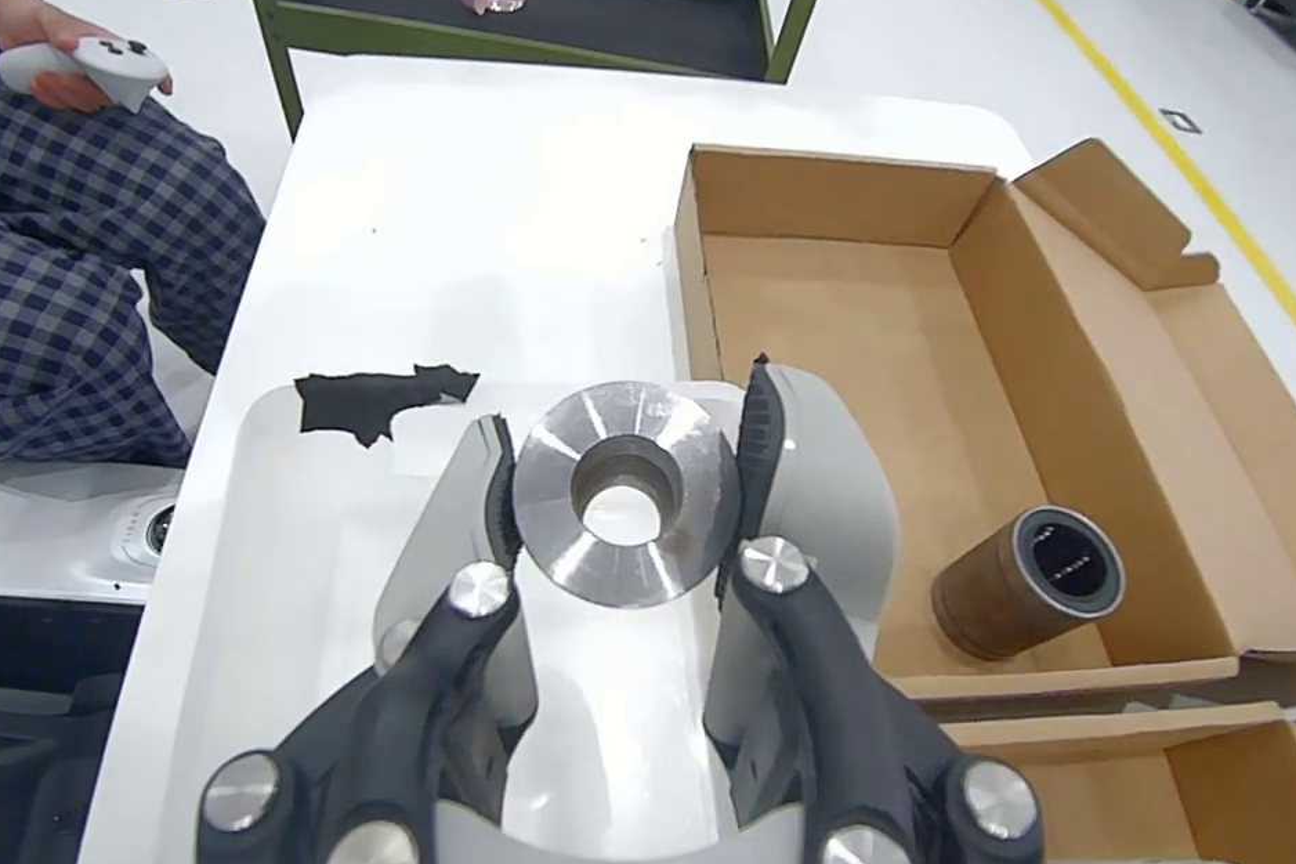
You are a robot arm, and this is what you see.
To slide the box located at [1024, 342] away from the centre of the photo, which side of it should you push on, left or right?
left

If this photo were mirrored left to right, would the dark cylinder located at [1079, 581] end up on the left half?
yes

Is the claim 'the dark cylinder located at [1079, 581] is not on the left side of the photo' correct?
yes

